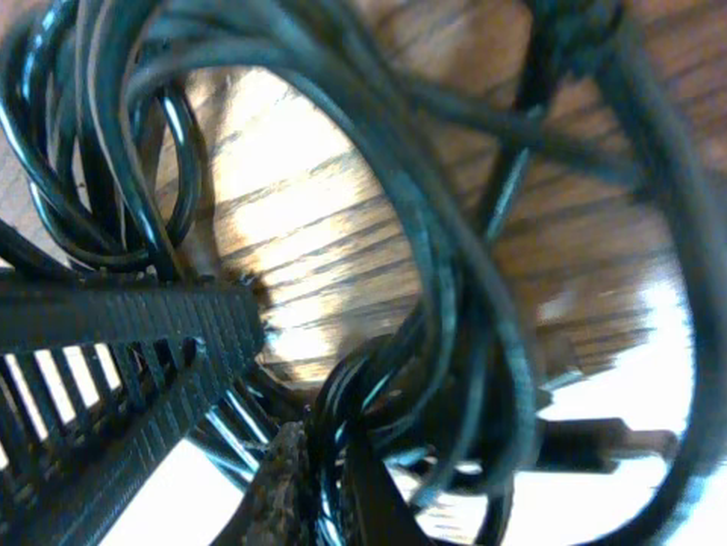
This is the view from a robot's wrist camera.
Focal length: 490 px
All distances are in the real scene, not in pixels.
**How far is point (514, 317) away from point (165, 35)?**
79 millimeters.

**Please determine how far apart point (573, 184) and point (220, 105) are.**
66 millimeters.

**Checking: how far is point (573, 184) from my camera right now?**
78 millimeters.

